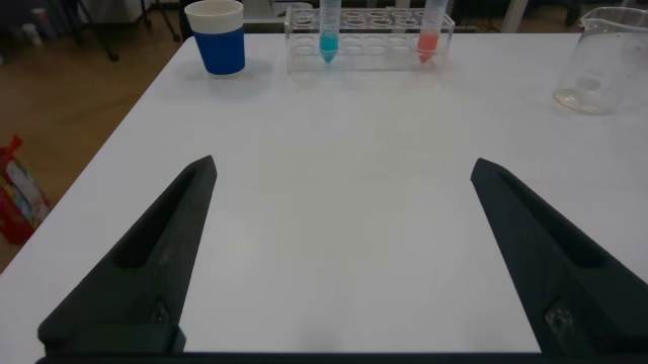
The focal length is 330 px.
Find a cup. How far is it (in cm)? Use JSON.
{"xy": [221, 52], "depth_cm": 45.1}
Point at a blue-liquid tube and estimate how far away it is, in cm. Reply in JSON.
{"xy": [329, 15], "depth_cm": 44.9}
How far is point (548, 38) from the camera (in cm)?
60.3
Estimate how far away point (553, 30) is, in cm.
267.1
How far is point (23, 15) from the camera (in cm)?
246.1
